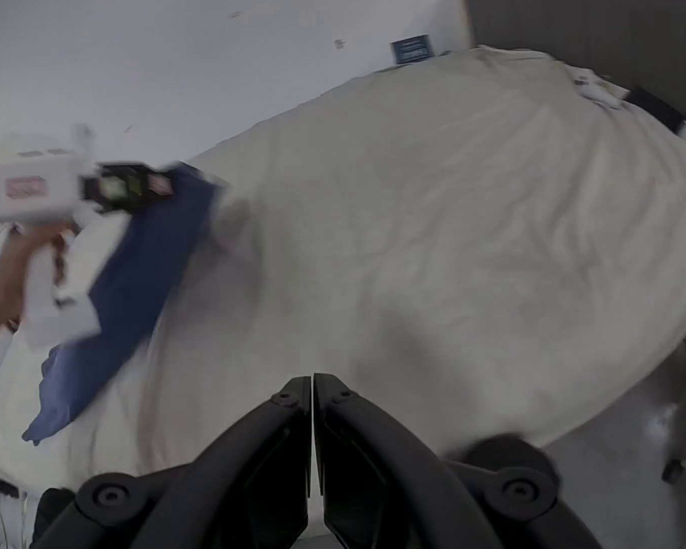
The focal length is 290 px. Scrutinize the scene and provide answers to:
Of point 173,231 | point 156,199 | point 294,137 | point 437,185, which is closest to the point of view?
point 156,199

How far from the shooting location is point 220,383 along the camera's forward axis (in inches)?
10.82

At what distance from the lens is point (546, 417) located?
0.17 m

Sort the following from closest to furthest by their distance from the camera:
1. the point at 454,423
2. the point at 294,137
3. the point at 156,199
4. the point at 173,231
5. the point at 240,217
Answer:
the point at 454,423, the point at 156,199, the point at 173,231, the point at 240,217, the point at 294,137

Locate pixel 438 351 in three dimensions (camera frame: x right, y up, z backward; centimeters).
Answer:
(8.4, -6.8, -24.0)

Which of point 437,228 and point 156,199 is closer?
point 156,199

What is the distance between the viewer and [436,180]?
388mm

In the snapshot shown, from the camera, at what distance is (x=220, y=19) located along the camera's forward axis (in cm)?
73.3

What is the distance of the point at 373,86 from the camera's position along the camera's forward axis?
0.80m

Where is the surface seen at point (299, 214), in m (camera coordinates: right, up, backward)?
(-0.066, 0.092, -0.428)

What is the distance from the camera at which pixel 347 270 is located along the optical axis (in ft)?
1.08

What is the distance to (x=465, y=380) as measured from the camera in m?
0.22

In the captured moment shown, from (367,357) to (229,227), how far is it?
0.34 m

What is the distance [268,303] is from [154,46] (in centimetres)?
120.3

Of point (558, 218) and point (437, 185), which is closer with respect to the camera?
point (558, 218)

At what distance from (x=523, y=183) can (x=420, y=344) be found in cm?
26.8

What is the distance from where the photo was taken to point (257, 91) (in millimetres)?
977

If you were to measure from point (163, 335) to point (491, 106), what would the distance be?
2.380ft

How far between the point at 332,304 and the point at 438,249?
5.21 inches

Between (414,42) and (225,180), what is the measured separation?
103.1 cm

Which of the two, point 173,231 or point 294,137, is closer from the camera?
point 173,231

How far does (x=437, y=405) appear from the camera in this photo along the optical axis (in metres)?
0.21

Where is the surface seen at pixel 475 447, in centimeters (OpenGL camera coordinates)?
(10.2, -13.2, -18.0)
